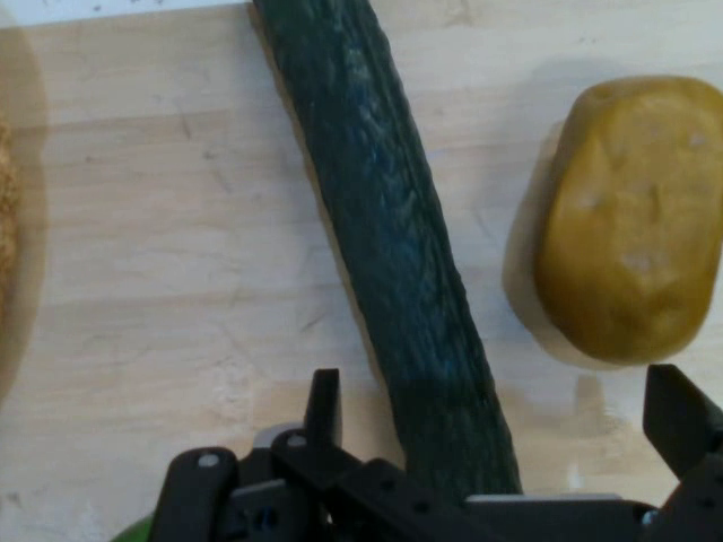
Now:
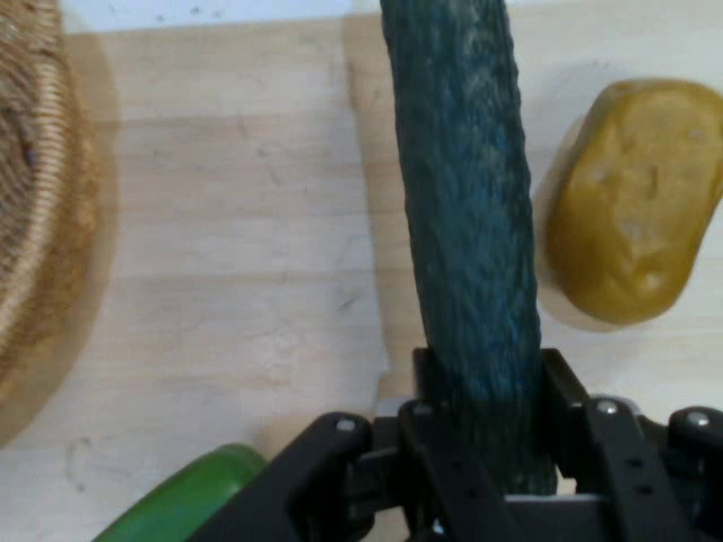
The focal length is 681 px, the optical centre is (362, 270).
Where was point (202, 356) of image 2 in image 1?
[145, 392]
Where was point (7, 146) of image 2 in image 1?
out of view
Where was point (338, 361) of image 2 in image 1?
[301, 393]
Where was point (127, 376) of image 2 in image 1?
[59, 418]
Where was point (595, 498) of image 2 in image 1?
on the gripper
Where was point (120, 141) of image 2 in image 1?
[48, 148]
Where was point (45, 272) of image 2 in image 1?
out of view
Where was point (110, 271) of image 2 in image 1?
[38, 297]
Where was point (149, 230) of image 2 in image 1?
[83, 249]
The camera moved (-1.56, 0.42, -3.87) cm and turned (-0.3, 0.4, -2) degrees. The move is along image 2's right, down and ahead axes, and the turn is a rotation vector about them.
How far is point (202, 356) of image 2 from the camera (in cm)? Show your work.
Match in image 1: (145, 392)
Lens distortion: small
Without the rotation = (145, 392) rotated by (0.3, -0.4, 2) degrees = (136, 381)
Disparity in x = 136 − 202 = -66 px
Pixels from centre = 136 − 362 = -226 px
Depth = (focal length × move right − pixels from centre × move ahead) ÷ disparity = (681 × (-1.56) − (-226) × (-3.87)) ÷ (-66) = (-1062.36 − 874.62) ÷ (-66) = -1936.98 ÷ (-66) = 29.3 cm
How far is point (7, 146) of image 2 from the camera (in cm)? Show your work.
Match in image 1: out of view, so can't triangulate
Estimated depth ≈ 29.8 cm
